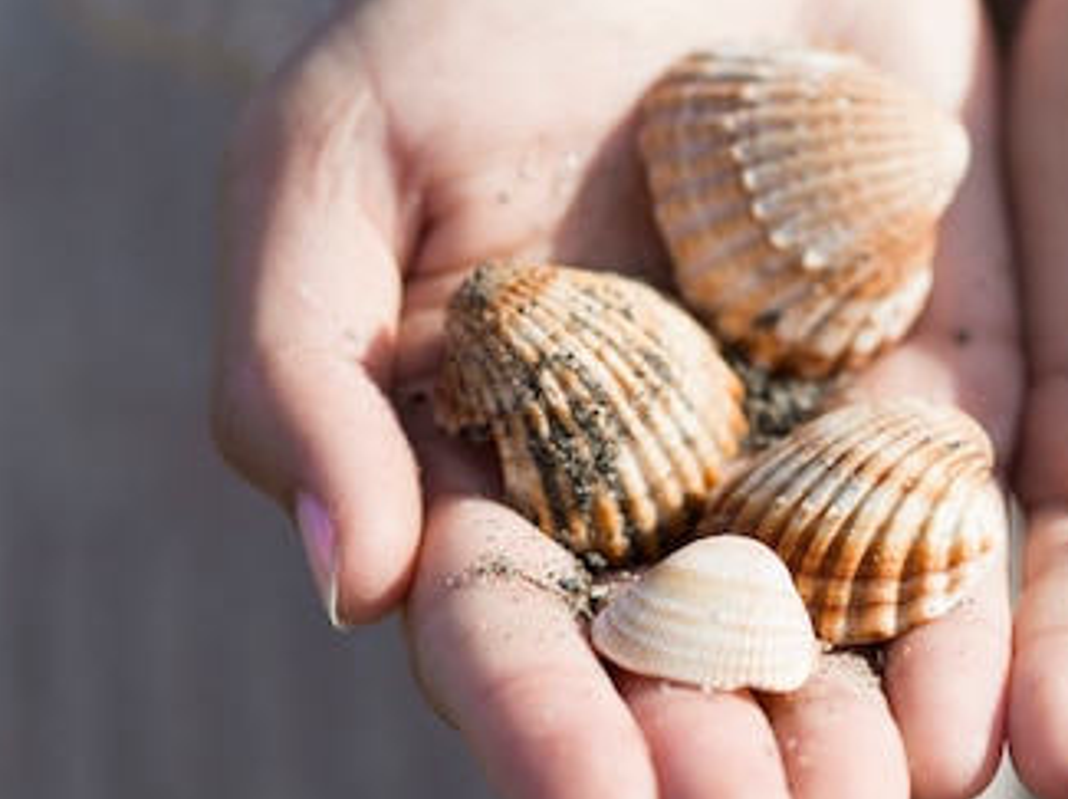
<question>Teleop here, how wide is the seashell at (800, 198) so I can set the jaws? Measure in mm. Answer in a sentence.</question>
<answer>The breadth of the seashell at (800, 198) is about 38 millimeters.</answer>
